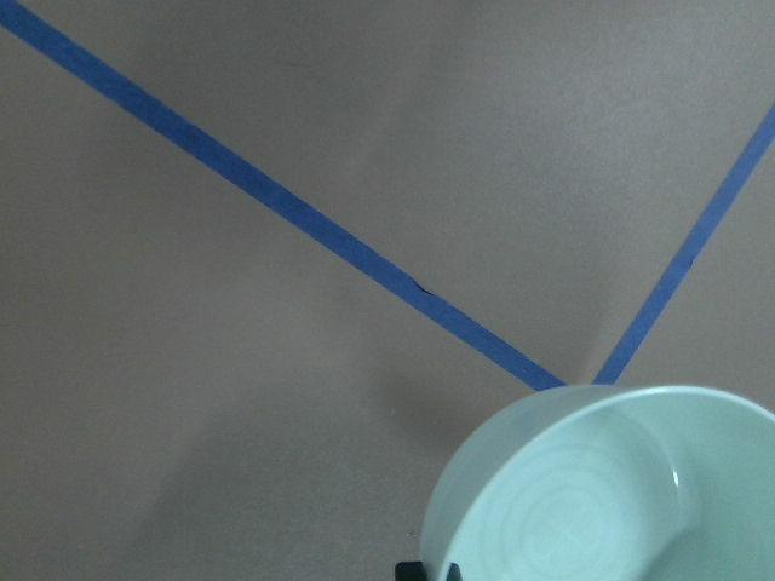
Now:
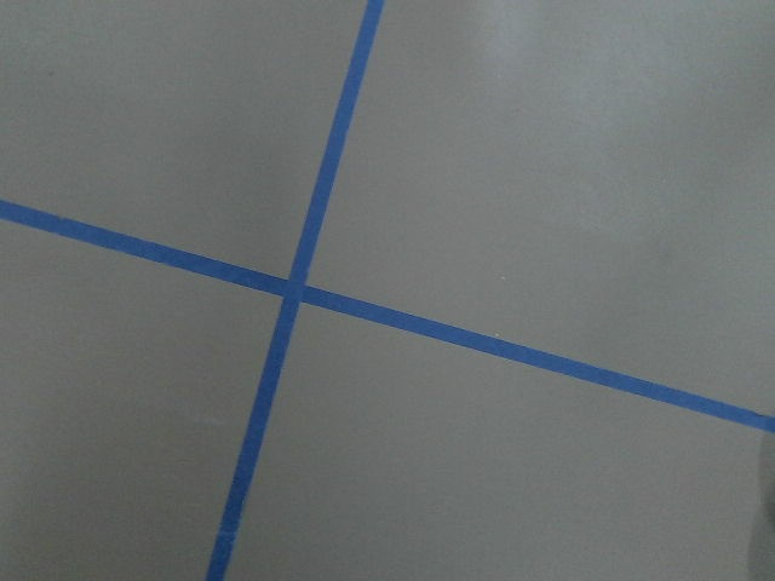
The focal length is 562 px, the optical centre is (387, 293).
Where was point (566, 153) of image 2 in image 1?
out of view
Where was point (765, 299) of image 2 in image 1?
[505, 124]
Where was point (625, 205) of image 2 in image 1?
out of view
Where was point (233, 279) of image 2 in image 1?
out of view
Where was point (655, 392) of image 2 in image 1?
[259, 190]
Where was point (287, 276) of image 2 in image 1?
out of view
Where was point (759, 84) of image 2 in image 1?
out of view
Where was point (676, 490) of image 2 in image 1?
[236, 343]
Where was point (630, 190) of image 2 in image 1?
out of view
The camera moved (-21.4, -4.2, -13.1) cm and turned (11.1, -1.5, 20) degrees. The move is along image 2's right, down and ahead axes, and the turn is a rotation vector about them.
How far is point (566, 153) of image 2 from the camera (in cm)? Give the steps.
Match in image 1: out of view, so can't triangulate
Depth ≈ 35.9 cm
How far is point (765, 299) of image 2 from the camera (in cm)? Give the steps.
Match in image 1: (505, 124)
Lens distortion: small
Without the rotation = (505, 124) rotated by (-11.1, 1.5, -20) degrees = (471, 204)
Shift in x = 471 − 765 = -294 px
Pixels from centre = 471 − 387 = 84 px
Depth = (focal length × move right − pixels from centre × move ahead) ÷ shift = (562 × (-21.4) − 84 × (-13.1)) ÷ (-294) = (-12026.8 − (-1100.4)) ÷ (-294) = -10926.4 ÷ (-294) = 37.2 cm
